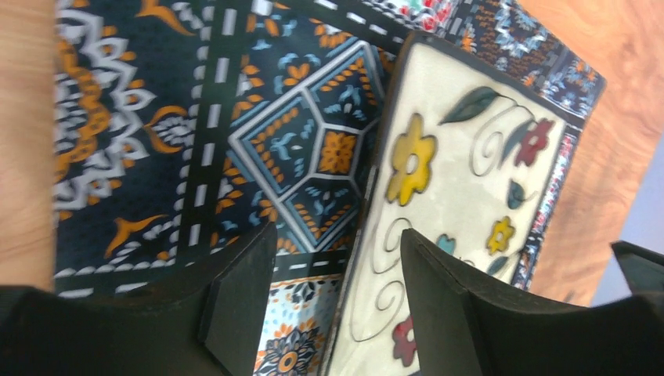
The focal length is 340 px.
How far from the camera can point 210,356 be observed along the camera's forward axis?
76mm

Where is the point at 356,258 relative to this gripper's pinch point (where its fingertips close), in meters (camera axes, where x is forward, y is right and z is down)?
(0.026, 0.010, 0.016)

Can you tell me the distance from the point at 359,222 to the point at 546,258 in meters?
0.353

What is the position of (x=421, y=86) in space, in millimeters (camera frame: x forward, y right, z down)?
(164, 41, -51)

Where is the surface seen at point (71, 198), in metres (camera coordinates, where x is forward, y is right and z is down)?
(0.103, -0.082, 0.002)

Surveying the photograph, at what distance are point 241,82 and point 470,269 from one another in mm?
100

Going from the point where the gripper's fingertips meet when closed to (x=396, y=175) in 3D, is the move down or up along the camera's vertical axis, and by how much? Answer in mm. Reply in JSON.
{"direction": "up", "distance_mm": 27}

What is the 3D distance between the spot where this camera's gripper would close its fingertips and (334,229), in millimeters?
27

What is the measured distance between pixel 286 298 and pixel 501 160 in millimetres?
177

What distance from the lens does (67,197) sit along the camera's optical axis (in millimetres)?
102

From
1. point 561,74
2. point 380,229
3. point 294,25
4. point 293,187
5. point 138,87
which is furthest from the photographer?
point 561,74

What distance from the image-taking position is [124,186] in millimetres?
111

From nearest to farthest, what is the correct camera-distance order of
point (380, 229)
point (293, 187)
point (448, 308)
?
1. point (448, 308)
2. point (293, 187)
3. point (380, 229)

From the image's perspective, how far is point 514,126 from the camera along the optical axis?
9.23 inches

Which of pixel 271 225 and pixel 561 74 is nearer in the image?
pixel 271 225

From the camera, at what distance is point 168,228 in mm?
124

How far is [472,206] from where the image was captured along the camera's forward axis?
0.238m

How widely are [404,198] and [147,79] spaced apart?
13.3 cm

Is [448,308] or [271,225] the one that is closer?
[448,308]

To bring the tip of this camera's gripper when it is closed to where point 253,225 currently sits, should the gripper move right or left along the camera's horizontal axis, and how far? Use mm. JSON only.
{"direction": "left", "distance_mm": 36}

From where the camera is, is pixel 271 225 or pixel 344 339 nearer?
pixel 271 225

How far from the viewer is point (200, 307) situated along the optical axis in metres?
0.070

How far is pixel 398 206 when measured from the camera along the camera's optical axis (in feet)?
0.612

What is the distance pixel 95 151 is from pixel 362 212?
110 mm

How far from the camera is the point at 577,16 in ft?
0.892

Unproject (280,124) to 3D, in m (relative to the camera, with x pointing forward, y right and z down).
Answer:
(0.139, -0.024, -0.027)

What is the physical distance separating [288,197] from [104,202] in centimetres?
6.9
